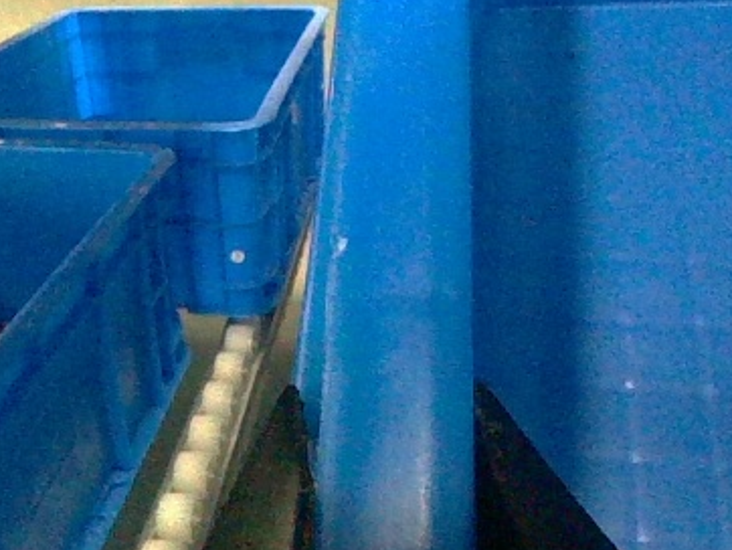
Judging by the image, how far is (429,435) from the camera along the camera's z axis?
8.2 cm

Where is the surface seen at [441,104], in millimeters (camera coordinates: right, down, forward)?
(9, -21, 99)

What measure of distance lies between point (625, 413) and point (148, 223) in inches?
13.61

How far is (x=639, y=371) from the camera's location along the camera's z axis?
245 mm

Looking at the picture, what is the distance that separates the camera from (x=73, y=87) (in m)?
0.964

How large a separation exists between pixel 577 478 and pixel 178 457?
35.6 cm

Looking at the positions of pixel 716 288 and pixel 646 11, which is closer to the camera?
pixel 716 288

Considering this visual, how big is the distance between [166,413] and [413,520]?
549 millimetres

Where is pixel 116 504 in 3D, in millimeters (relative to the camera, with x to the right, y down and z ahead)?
(-146, 134, 474)

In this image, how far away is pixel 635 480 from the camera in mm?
228

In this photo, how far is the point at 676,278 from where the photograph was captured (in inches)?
10.15

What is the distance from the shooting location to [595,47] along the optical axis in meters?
0.295

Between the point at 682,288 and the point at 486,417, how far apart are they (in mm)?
190

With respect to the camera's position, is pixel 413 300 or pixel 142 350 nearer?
pixel 413 300

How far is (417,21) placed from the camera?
0.107 m

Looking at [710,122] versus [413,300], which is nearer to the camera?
[413,300]

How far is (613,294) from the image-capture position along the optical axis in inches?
10.09

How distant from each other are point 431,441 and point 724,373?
18.8 centimetres

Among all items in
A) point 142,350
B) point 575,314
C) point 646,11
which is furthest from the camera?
point 142,350

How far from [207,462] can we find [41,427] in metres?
0.168

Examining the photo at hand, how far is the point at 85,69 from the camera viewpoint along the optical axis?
97.8 centimetres

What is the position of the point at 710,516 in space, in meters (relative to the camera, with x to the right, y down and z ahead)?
(0.089, 0.063, 0.222)

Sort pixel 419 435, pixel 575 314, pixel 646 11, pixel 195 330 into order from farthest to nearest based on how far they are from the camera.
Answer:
pixel 195 330 > pixel 646 11 > pixel 575 314 > pixel 419 435
